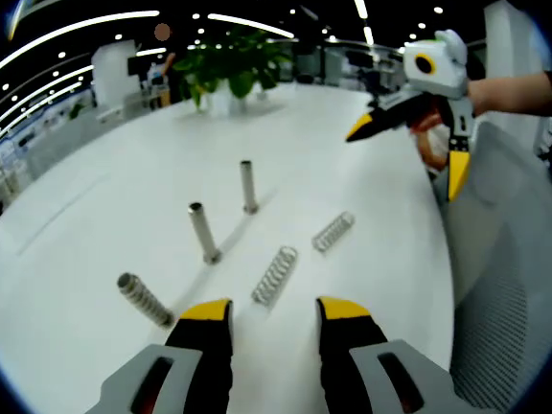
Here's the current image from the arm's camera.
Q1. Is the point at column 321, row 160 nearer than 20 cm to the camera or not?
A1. no

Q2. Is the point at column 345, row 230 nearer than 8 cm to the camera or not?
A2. no

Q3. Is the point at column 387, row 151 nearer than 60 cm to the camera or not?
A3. yes

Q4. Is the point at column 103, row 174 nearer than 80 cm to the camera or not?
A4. yes

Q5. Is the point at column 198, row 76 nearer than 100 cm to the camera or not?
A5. yes

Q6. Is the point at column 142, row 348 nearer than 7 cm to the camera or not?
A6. no

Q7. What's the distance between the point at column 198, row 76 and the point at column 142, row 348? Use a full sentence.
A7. The vector from the point at column 198, row 76 to the point at column 142, row 348 has a length of 63.6 cm.

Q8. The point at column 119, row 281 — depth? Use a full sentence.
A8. The range from the camera to the point at column 119, row 281 is 8.3 cm.

